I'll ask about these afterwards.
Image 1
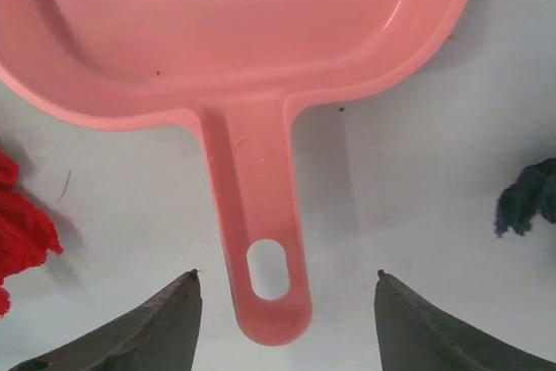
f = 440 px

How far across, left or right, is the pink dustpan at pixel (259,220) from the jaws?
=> left by 0.009 m
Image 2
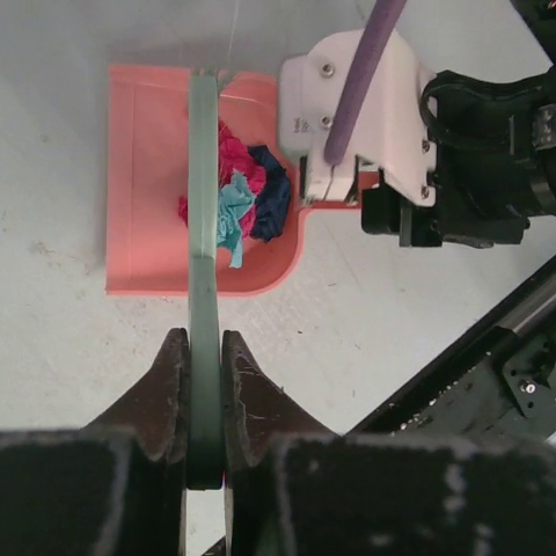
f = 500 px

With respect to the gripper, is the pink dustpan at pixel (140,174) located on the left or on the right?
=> left
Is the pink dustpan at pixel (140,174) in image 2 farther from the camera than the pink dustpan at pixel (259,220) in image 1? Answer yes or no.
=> yes
